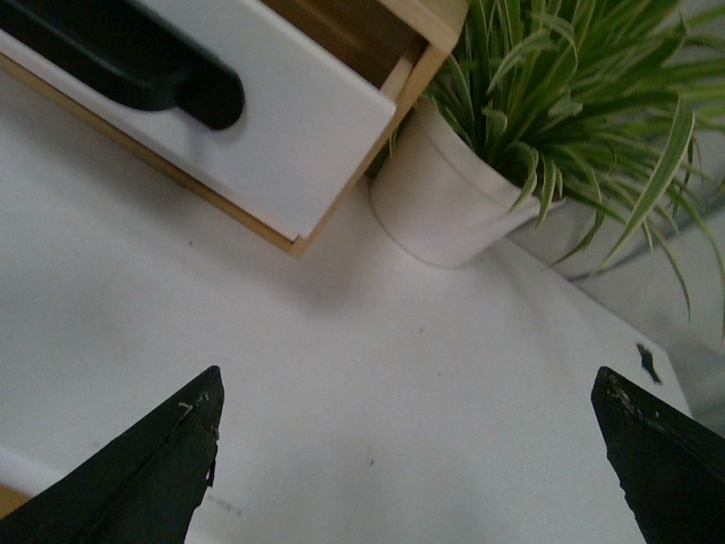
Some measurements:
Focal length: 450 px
Prompt: How far is the white pot from where the picture was taken? Use a full sentence.
Response: The estimated depth of the white pot from the camera is 41.5 centimetres.

